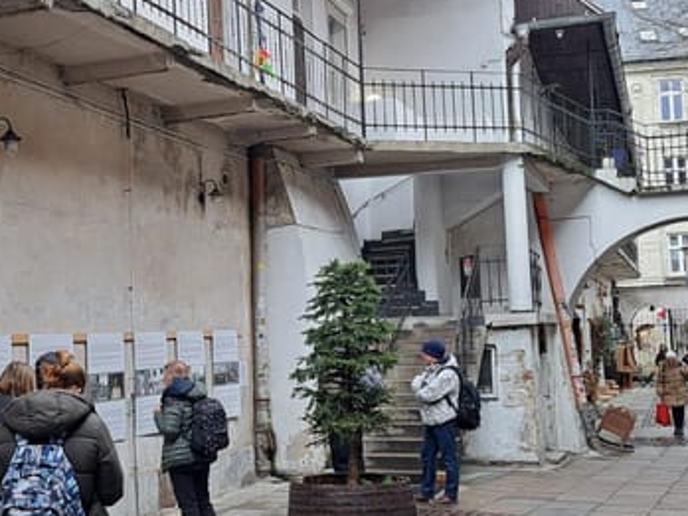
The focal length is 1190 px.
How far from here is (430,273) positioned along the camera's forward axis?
65.8 ft

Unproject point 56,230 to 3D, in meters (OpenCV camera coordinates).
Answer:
(-2.47, -0.24, 10.06)

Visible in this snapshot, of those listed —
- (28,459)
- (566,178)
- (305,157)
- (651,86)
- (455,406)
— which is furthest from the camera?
(651,86)

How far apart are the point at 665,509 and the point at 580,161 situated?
30.1 ft

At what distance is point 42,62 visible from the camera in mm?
9866

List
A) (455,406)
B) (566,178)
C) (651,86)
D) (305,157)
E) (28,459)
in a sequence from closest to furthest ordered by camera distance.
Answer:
(28,459) < (455,406) < (305,157) < (566,178) < (651,86)

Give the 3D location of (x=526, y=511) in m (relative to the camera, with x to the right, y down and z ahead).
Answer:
(1.82, 2.57, 12.55)

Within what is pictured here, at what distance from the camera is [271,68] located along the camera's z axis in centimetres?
1449

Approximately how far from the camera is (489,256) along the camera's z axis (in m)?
23.0

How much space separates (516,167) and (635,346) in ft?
107

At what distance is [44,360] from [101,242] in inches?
237

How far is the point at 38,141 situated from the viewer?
384 inches

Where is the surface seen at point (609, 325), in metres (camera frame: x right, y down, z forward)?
(8.96, 2.30, 42.80)

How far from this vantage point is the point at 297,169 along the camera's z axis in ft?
52.1

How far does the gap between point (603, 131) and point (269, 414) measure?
1222cm

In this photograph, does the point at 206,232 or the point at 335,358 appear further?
the point at 206,232

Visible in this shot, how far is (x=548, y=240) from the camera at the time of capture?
2104 centimetres

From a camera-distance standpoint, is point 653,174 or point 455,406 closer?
point 455,406

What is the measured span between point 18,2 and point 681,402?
53.1 feet

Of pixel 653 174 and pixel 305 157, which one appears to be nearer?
pixel 305 157

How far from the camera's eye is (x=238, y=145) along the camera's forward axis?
1452 cm

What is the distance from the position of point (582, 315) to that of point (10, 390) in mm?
32871

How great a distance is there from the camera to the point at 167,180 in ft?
40.6
